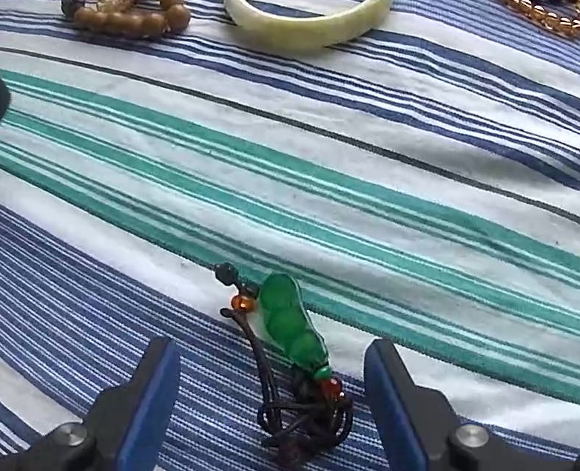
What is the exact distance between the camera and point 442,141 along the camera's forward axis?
15.2 cm

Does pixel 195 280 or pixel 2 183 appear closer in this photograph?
pixel 195 280

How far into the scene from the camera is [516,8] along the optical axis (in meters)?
0.175

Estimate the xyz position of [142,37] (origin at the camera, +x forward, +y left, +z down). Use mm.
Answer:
(189, 68, -92)

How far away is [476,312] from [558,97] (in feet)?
0.320

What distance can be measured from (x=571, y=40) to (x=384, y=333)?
0.529 feet

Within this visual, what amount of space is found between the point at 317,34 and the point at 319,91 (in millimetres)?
25

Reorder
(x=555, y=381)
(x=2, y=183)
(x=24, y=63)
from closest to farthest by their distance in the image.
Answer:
1. (x=555, y=381)
2. (x=2, y=183)
3. (x=24, y=63)

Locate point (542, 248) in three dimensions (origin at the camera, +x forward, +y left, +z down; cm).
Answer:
(13.6, -8.5, 0.5)

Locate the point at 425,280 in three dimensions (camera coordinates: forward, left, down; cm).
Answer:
(13.6, -4.2, 1.4)

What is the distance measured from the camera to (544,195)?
0.466 feet

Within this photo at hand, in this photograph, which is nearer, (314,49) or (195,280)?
(195,280)

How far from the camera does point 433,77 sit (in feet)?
0.538

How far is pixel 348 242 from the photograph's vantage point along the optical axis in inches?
5.65

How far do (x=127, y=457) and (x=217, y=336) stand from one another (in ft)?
0.215

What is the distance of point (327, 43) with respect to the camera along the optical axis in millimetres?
171

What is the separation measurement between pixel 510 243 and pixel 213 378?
104 millimetres

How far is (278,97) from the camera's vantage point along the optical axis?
167 mm

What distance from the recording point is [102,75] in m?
0.183

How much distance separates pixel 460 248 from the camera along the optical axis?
0.457 feet

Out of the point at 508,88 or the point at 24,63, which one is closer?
the point at 508,88

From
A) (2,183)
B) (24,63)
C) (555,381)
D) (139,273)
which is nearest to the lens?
(555,381)

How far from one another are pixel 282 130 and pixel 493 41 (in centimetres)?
10.2
